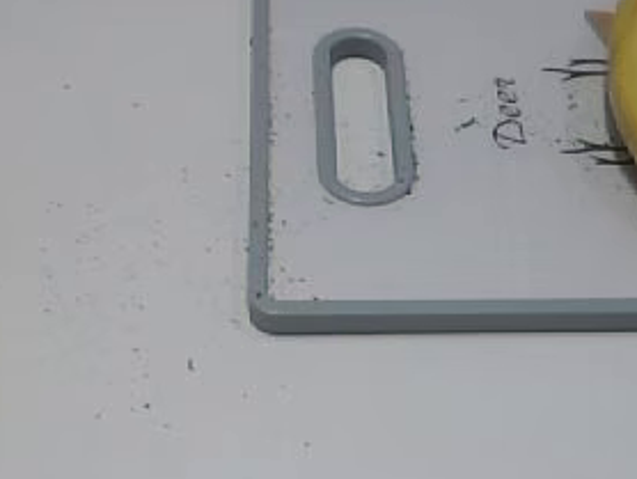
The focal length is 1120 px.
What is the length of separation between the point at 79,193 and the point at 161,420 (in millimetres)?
116

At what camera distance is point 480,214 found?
1.459 feet

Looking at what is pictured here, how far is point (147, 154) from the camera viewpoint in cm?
47.5

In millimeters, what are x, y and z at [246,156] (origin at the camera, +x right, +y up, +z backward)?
(-30, 34, -474)

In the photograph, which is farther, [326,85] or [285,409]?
[326,85]

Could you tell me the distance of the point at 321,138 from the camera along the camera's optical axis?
47.5 cm

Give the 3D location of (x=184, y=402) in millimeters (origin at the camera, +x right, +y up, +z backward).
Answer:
(-46, -56, -392)

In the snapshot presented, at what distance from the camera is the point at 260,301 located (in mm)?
414

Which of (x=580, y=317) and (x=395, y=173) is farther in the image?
(x=395, y=173)

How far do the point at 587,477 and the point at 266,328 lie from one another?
127 millimetres

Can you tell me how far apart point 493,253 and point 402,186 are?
0.161 ft

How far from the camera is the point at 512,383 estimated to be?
1.297 ft

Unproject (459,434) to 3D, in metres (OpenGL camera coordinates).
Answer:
(0.048, -0.067, -0.382)

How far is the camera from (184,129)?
19.09 inches

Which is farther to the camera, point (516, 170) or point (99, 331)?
point (516, 170)

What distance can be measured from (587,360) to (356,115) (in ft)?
0.51

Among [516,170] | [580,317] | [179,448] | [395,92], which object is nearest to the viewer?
[179,448]

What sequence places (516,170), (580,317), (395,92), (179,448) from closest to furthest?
(179,448)
(580,317)
(516,170)
(395,92)

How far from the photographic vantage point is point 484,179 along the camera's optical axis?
45.8 centimetres

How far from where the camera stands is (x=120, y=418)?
38.8cm

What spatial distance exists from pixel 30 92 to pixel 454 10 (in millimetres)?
195

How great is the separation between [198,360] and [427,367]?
8.2 cm

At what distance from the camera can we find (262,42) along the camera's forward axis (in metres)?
0.52
